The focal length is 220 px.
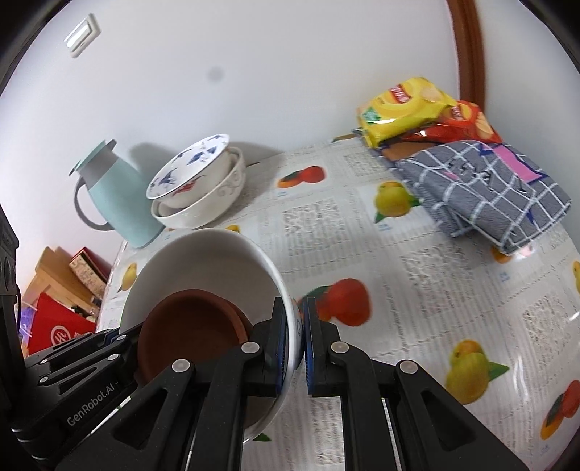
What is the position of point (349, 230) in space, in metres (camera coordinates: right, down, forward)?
(0.069, -0.020, 0.275)

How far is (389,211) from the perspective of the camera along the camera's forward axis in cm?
27.4

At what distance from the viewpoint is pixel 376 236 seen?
258 mm

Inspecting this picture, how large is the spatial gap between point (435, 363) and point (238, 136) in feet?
1.638

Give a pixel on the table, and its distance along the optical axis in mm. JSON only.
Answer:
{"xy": [452, 290], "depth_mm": 188}

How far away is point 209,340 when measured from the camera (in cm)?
11.3

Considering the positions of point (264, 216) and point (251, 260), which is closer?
point (251, 260)

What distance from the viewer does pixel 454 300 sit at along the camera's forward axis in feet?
0.597

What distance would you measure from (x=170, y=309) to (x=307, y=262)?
176 millimetres

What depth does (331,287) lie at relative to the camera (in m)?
0.235

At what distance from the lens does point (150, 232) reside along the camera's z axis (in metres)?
0.401

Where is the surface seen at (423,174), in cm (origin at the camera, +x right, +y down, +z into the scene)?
(15.9, -8.9, 23.3)

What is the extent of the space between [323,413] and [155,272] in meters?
0.182

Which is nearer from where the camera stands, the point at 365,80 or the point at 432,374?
the point at 432,374

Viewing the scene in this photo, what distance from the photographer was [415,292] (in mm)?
202

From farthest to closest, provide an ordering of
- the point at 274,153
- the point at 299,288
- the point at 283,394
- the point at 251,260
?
the point at 274,153
the point at 299,288
the point at 251,260
the point at 283,394

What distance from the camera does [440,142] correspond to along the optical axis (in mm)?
311

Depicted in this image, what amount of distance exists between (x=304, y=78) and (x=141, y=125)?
1.172ft
